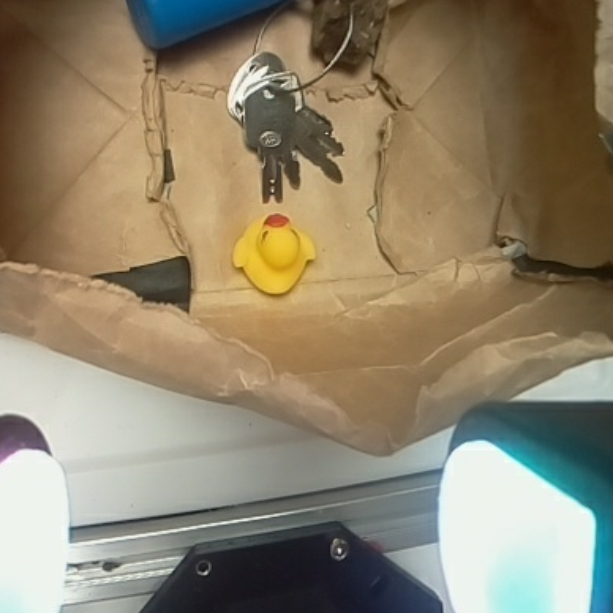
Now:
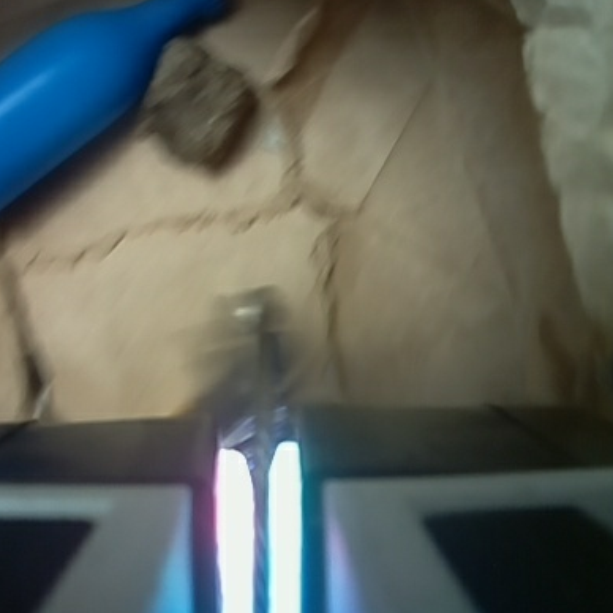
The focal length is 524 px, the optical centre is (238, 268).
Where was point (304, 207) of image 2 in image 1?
[379, 96]
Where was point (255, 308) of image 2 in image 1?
[334, 158]
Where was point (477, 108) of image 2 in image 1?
[497, 61]
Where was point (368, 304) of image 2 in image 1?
[406, 172]
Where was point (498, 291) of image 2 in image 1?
[484, 182]
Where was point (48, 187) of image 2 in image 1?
[203, 33]
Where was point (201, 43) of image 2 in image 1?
out of view
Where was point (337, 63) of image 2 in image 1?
[419, 9]
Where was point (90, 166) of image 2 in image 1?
[239, 27]
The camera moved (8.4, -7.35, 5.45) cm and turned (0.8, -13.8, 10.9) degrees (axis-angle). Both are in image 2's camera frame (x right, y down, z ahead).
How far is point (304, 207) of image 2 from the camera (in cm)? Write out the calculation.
In image 1: (379, 96)
Lens distortion: small
Without the rotation = (379, 96) rotated by (-0.8, 13.8, -10.9) degrees = (485, 50)
Parallax in x = 485 - 304 = 181 px
Pixels from centre = 485 - 238 = 247 px
Depth = (focal length * move right - pixels from centre * move ahead) / parallax = (524 * 8.4 - 247 * 5.45) / 181 = (4401.6 - 1346.15) / 181 = 3055.45 / 181 = 16.9 cm
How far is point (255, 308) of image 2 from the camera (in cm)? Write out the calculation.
In image 1: (334, 158)
Lens distortion: small
Without the rotation = (334, 158) rotated by (-0.8, 13.8, -10.9) degrees = (448, 128)
Parallax in x = 448 - 255 = 193 px
Pixels from centre = 448 - 238 = 210 px
Depth = (focal length * move right - pixels from centre * move ahead) / parallax = (524 * 8.4 - 210 * 5.45) / 193 = (4401.6 - 1144.5) / 193 = 3257.1 / 193 = 16.9 cm
